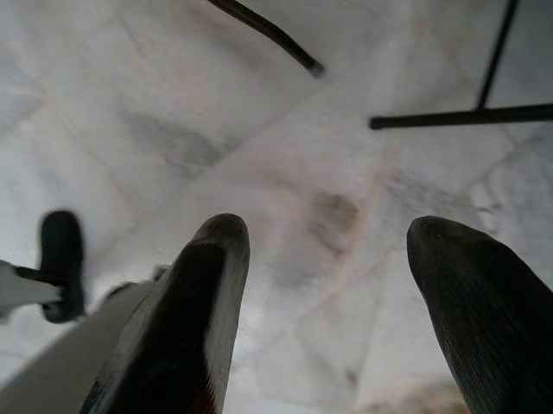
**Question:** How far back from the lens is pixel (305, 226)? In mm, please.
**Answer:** 649 millimeters.

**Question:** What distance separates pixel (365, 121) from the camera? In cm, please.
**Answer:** 65.2 centimeters.

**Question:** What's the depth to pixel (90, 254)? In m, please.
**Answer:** 0.629 meters.

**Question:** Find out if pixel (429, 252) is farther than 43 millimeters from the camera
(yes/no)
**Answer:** Yes.

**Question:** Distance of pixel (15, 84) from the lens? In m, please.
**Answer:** 0.622 meters.

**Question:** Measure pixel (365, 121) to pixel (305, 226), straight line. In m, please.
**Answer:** 0.228 meters.

